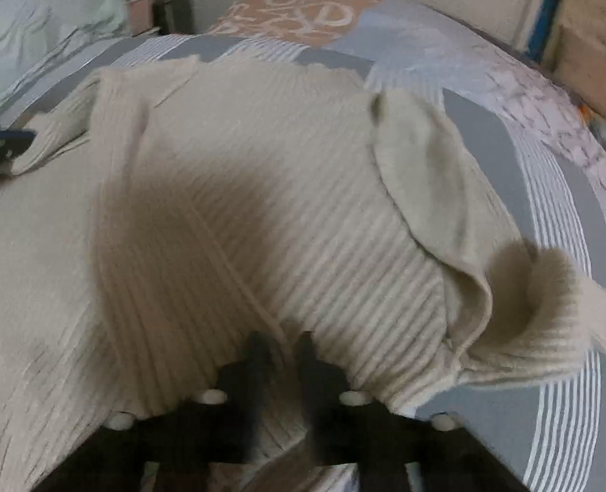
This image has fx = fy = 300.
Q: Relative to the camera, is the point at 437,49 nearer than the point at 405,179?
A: No.
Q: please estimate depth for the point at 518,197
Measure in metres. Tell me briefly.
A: Roughly 0.208 metres.
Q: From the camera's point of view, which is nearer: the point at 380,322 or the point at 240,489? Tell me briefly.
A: The point at 240,489, by the look of it.
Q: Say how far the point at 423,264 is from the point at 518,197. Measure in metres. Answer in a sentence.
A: The distance is about 0.144 metres.
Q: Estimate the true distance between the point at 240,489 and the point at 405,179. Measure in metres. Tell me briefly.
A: Straight line: 0.193 metres.
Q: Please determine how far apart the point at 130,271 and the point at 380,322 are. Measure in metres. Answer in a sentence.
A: That's roughly 0.126 metres.
